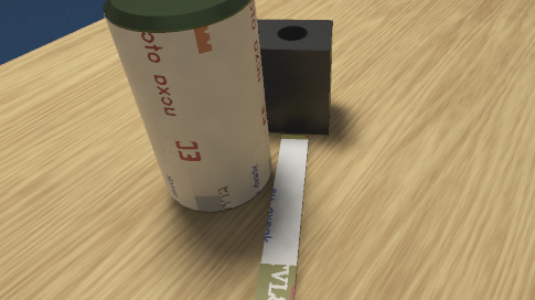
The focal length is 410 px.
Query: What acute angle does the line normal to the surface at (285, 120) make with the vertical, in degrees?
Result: roughly 90 deg
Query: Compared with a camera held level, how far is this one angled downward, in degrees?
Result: roughly 44 deg
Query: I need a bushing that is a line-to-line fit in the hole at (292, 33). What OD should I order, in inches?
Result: roughly 0.7 inches
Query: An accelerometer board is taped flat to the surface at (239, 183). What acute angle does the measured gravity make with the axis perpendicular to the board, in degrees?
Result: roughly 90 deg
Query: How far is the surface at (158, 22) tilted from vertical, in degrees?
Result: roughly 45 deg
